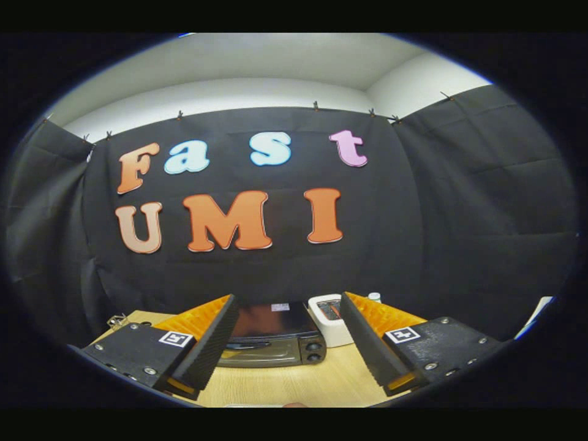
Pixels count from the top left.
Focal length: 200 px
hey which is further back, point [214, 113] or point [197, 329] point [214, 113]
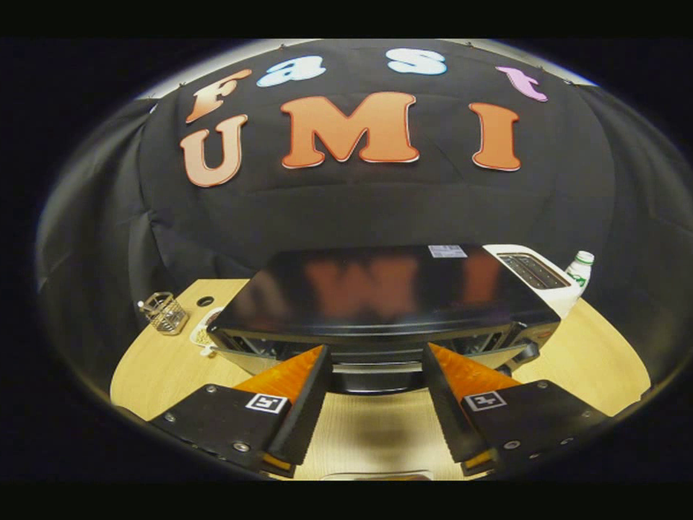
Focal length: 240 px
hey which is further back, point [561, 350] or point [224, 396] point [561, 350]
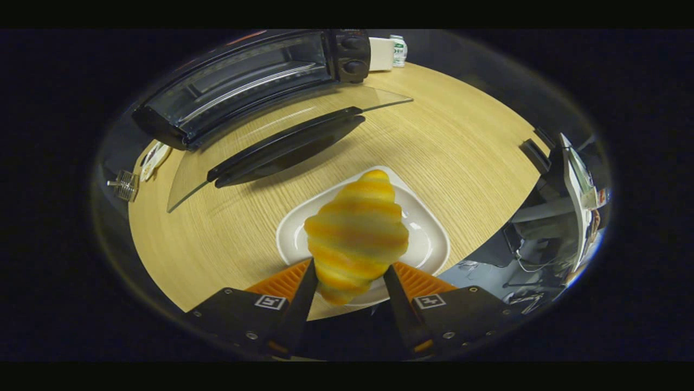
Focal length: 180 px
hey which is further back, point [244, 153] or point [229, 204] point [229, 204]
